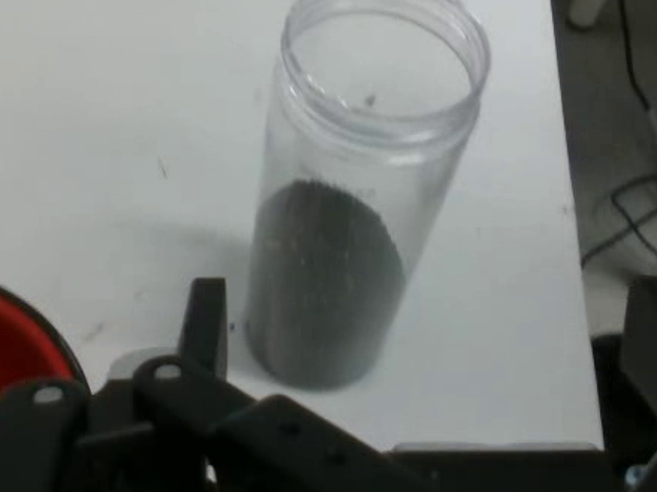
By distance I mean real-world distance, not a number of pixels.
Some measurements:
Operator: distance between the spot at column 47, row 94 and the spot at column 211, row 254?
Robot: ~0.129 m
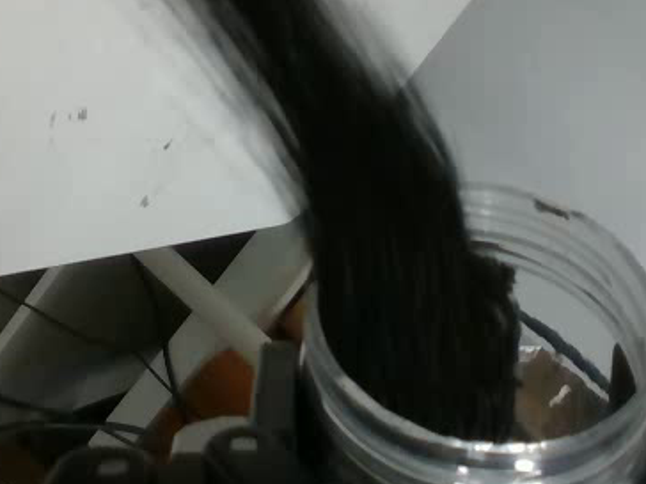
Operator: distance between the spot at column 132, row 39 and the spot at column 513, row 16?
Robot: ~0.800 m
